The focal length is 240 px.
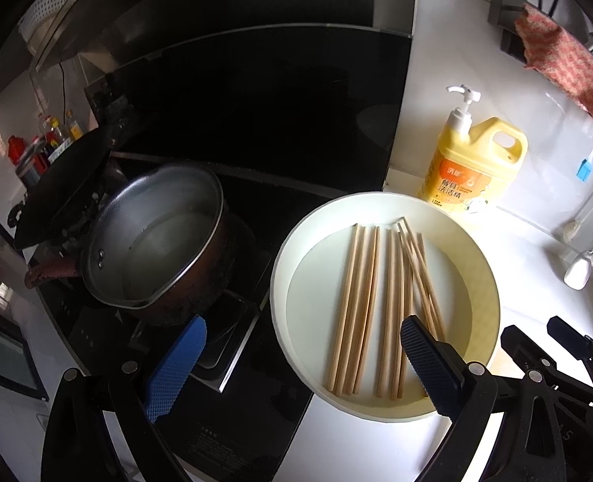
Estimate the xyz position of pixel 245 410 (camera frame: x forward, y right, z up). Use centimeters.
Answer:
(24.0, -6.4, -20.6)

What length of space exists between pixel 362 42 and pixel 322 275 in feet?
1.009

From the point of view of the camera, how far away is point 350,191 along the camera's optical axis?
1.360ft

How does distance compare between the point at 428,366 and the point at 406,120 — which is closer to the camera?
the point at 428,366

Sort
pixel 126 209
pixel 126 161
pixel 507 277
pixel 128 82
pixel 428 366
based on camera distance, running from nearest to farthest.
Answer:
pixel 428 366 < pixel 126 209 < pixel 507 277 < pixel 128 82 < pixel 126 161

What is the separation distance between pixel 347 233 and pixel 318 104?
0.639 feet

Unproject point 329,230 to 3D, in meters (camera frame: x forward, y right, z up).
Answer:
(0.347, 0.047, 0.015)

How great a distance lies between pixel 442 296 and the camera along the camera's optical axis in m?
0.286

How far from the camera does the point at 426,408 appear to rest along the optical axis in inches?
6.92

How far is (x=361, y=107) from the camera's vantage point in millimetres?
287

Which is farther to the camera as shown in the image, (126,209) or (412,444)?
(126,209)

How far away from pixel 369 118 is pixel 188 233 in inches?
11.90

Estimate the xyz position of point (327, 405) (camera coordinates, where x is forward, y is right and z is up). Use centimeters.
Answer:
(24.1, 3.6, -19.6)

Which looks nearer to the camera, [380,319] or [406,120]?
[380,319]

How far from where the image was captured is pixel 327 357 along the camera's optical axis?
255 mm

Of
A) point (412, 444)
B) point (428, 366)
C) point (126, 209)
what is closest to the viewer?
point (428, 366)

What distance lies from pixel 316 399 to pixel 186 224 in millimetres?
294

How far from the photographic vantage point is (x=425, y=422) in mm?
209

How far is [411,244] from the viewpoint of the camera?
0.333 meters

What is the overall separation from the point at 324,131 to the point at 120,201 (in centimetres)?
31.4

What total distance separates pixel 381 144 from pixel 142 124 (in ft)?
1.849

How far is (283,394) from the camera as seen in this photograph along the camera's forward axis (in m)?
0.252

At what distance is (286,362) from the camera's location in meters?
0.276
